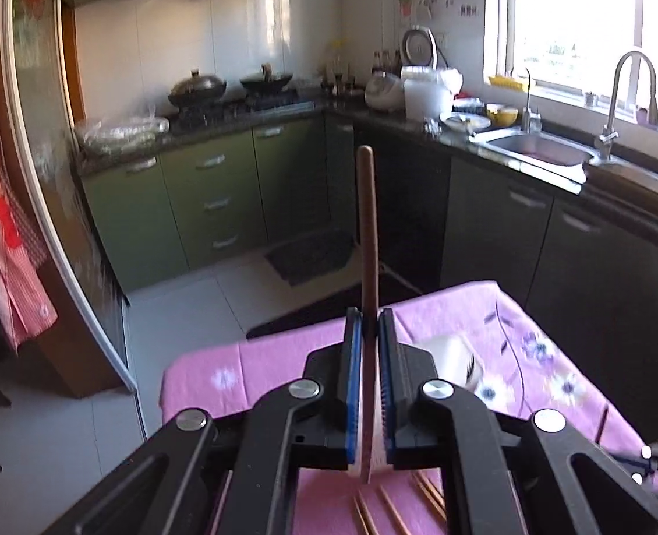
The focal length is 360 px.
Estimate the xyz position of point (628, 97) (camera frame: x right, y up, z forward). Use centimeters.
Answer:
(116.2, 64.5, 91.4)

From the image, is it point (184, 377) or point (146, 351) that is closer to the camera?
point (184, 377)

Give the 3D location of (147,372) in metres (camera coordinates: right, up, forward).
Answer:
(-0.807, -0.475, 1.392)

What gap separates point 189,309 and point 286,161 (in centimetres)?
91.0

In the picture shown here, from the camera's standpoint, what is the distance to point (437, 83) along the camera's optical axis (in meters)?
1.225

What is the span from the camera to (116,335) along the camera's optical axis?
1371 millimetres

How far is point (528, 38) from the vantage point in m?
1.223

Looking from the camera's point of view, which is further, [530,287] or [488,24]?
[488,24]

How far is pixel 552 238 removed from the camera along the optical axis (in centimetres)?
86.4

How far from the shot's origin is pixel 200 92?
61.06 inches

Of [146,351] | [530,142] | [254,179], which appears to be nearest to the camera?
[530,142]

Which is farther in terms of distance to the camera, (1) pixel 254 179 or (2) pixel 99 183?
(1) pixel 254 179

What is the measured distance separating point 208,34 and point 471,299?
2.034 m

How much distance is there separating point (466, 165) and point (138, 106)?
1779 mm

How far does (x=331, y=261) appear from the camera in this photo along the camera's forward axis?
1.947m

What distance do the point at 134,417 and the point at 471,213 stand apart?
1.496 metres

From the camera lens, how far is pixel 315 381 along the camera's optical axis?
8.6 centimetres

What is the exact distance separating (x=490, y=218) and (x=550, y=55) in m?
0.925

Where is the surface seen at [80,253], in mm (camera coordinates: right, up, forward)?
(-997, 28, 1177)

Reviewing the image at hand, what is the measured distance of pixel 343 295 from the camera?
1744mm

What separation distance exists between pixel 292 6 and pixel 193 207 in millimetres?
1421

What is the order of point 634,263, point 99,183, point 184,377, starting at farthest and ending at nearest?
point 99,183 > point 634,263 > point 184,377

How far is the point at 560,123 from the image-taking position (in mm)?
1176
